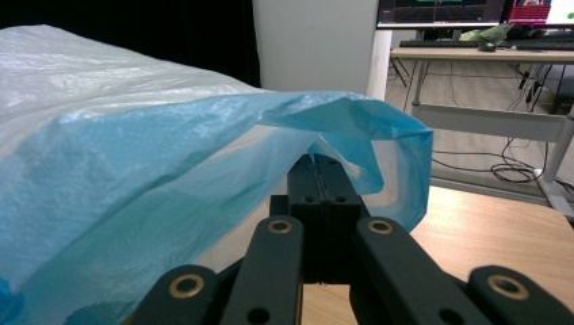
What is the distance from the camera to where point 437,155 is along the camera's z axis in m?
2.00

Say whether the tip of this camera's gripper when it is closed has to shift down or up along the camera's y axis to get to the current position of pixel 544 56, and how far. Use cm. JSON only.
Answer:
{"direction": "up", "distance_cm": 41.4}

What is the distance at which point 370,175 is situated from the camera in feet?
0.45

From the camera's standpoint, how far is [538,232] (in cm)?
40.4

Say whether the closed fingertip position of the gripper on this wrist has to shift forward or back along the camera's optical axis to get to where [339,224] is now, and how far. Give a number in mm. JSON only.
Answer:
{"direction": "back", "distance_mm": 35}

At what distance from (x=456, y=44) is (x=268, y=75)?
1075 mm

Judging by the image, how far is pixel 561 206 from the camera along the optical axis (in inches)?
55.72

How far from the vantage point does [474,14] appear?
146.8cm

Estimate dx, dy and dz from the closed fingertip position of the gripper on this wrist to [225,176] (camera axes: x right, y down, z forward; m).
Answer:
(-0.034, 0.000, 0.009)

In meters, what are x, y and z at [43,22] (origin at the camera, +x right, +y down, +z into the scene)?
(-0.816, -0.471, 0.986)

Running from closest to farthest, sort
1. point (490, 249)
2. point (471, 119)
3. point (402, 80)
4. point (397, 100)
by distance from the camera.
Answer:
point (490, 249)
point (471, 119)
point (397, 100)
point (402, 80)

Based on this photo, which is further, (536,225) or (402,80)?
(402,80)

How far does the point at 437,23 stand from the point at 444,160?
0.85m

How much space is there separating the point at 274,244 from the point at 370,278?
0.075 ft

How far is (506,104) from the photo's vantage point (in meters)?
2.86

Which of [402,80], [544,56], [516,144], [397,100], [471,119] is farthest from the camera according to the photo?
[402,80]

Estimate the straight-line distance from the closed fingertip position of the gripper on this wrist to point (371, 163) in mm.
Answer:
38

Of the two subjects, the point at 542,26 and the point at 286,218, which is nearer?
the point at 286,218

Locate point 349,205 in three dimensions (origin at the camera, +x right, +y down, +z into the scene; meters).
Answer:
(0.016, 0.011, 0.076)

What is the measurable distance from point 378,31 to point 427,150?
182.3 cm

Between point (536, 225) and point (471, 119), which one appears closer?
point (536, 225)

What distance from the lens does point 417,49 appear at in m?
1.42

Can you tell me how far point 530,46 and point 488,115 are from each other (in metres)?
0.44

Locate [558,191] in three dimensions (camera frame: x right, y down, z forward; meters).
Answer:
(1.429, 0.155, 1.536)

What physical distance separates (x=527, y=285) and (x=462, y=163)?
2.13m

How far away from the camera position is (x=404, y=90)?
3.45 m

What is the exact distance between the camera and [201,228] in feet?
0.40
